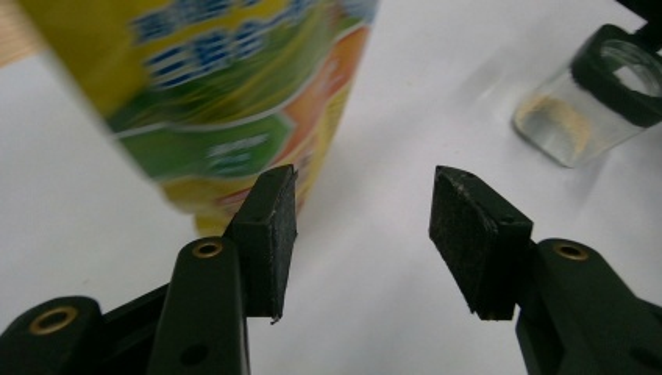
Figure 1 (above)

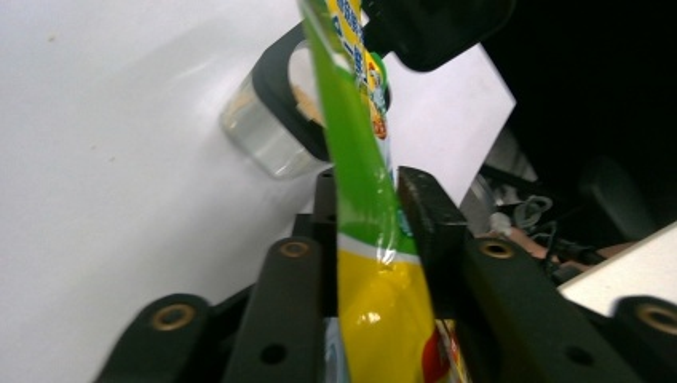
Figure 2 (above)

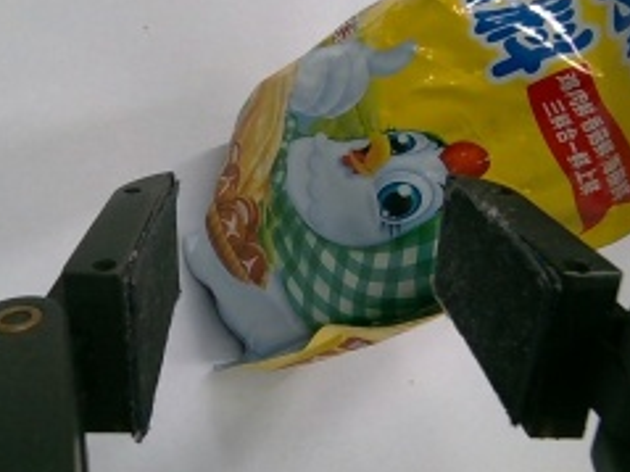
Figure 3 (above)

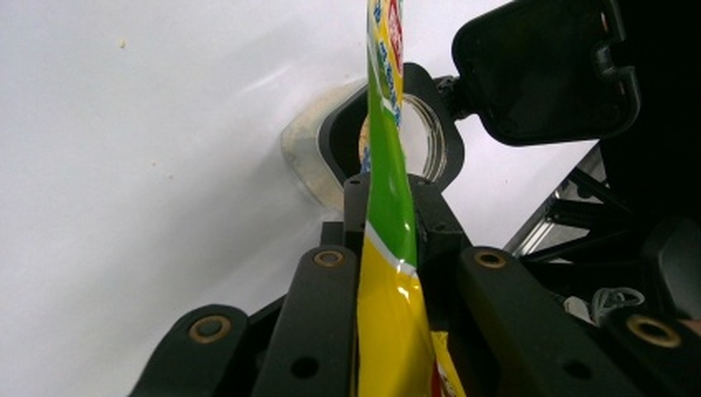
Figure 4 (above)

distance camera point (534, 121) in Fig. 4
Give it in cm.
Around 18.4 cm
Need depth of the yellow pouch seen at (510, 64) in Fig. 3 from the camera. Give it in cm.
Around 12.8 cm
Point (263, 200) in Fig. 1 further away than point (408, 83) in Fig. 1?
No
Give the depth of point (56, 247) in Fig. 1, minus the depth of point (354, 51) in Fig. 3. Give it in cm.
3.7 cm
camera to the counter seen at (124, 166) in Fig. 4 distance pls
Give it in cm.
Around 20.2 cm
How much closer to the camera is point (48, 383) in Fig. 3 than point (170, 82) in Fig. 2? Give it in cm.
17.2 cm
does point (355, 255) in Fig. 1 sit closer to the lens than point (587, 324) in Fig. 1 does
No
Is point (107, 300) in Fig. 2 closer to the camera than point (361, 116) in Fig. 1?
Yes
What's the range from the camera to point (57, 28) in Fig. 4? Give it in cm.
Around 18.1 cm
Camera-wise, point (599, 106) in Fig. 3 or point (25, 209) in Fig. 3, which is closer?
Point (599, 106) in Fig. 3
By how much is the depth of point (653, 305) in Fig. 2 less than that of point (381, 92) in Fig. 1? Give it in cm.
22.5 cm
